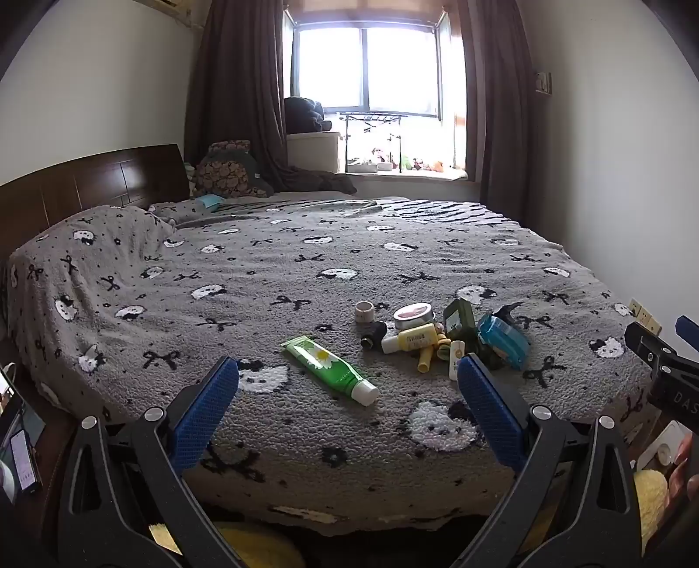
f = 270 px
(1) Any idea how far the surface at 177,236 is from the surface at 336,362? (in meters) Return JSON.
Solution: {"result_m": 0.938}
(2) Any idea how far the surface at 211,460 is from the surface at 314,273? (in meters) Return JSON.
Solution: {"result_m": 0.470}
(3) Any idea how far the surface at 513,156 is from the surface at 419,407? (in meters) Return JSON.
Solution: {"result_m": 1.860}
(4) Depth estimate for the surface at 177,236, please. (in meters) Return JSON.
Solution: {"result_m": 0.921}
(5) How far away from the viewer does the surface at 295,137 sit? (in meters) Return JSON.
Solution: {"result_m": 1.654}
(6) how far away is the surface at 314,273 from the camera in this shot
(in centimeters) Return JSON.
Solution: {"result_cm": 63.7}
